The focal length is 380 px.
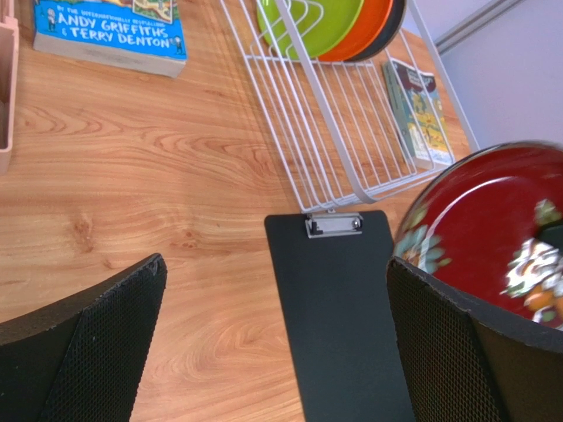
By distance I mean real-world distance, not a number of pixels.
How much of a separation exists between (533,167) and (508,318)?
0.668 feet

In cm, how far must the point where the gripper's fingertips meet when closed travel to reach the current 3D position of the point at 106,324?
6.8

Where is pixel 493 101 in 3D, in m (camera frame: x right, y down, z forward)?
(0.463, -0.240, 0.834)

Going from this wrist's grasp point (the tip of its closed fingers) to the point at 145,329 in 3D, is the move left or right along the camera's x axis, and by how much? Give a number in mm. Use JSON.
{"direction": "left", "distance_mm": 42}

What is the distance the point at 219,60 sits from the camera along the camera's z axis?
1.486 ft

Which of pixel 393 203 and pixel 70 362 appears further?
pixel 393 203

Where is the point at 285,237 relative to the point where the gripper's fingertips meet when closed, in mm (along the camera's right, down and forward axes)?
(7, 9, 282)

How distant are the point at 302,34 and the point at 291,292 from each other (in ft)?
1.038

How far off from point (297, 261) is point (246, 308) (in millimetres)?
87

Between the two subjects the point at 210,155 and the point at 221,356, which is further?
the point at 210,155

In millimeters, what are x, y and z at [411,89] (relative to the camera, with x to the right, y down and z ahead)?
(235, -220, 690)

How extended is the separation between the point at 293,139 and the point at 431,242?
0.245 m

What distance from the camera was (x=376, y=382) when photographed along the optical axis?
0.447 m

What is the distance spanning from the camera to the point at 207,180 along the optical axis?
15.41 inches

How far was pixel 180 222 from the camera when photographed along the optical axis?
358 millimetres

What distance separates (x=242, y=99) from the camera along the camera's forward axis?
457mm

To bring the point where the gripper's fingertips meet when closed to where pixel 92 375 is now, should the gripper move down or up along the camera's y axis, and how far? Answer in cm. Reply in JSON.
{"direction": "down", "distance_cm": 1.9}

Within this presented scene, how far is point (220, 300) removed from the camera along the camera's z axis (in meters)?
0.359

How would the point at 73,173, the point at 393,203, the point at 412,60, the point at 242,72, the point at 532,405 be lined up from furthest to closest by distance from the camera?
the point at 412,60 > the point at 393,203 > the point at 242,72 > the point at 73,173 > the point at 532,405

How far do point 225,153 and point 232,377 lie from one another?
0.747ft

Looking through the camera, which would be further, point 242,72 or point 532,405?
point 242,72

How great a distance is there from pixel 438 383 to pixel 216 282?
0.930ft

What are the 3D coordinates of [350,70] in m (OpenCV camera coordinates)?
(0.113, -0.230, 0.627)

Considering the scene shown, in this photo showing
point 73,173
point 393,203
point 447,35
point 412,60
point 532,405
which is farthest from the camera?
point 447,35

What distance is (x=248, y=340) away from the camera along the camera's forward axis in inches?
14.32

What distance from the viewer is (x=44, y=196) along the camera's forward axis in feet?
0.961

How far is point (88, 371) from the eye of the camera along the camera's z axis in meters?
0.088
